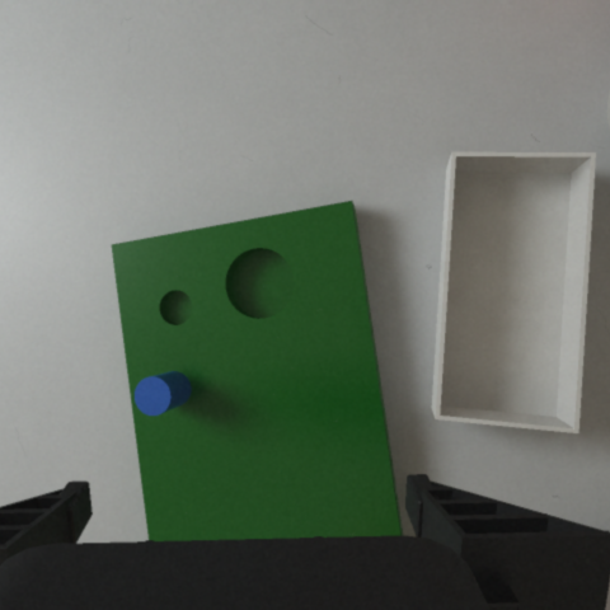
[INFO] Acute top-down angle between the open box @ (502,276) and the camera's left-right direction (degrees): 86
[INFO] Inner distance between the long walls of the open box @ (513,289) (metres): 0.05
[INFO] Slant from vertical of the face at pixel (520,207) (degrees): 90
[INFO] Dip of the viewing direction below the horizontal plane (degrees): 80
